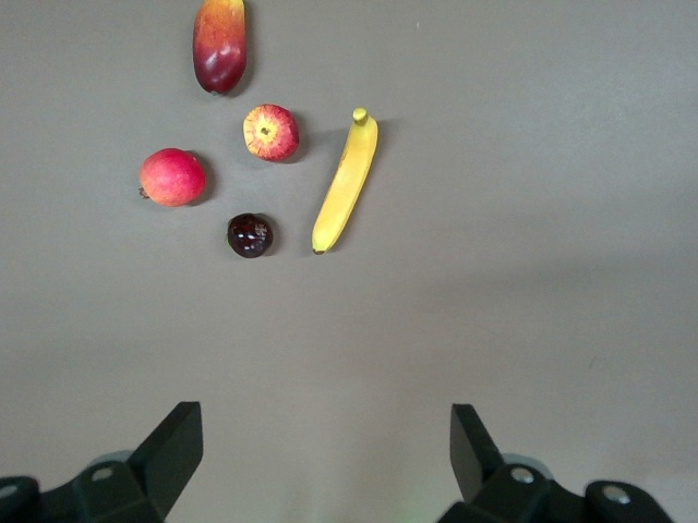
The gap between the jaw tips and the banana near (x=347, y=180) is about 415 mm.
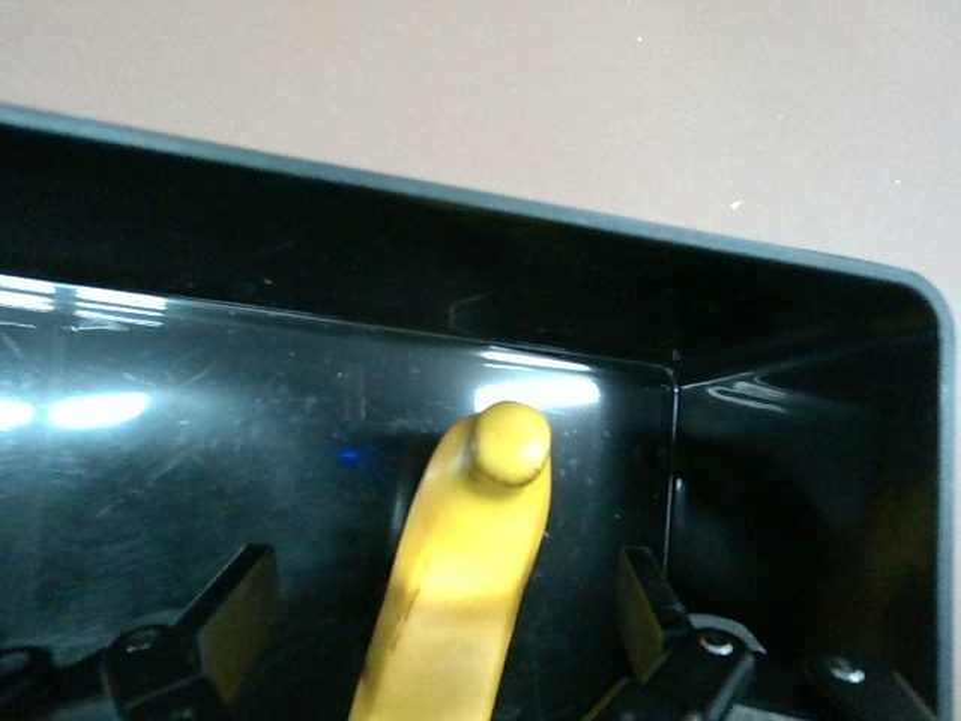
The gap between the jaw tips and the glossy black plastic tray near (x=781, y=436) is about 106 mm.
